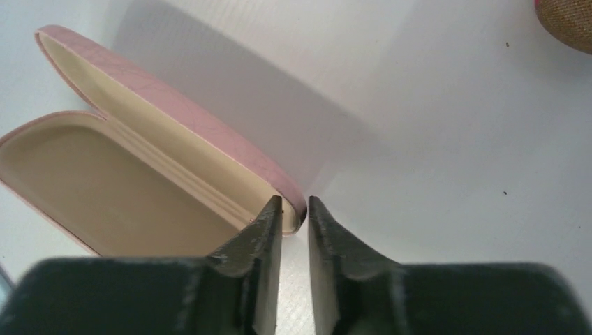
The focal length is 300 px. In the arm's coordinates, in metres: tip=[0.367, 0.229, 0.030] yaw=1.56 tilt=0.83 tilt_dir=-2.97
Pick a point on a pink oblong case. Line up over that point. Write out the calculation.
Pink oblong case: pixel (146, 179)
Where the gripper would land: (294, 202)
Gap right in the picture ≈ -0.088 m
Gap up in the picture ≈ 0.009 m
Picture right, in the arm's axes = (cos(yaw), sin(yaw)) = (cos(1.56), sin(1.56)) = (0.011, 1.000)
Picture up, in the arm's axes = (-sin(yaw), cos(yaw)) = (-1.000, 0.011)
Move = gap right × picture right + gap up × picture up = -0.088 × (0.011, 1.000) + 0.009 × (-1.000, 0.011) = (-0.010, -0.088) m
New position = tip + move = (0.367, 0.229) + (-0.010, -0.088) = (0.357, 0.141) m
Length of the move = √((-0.010)² + (-0.088)²) = 0.089 m
Already lined up (within 0.02 m)? 0.089 ≥ 0.02, so no
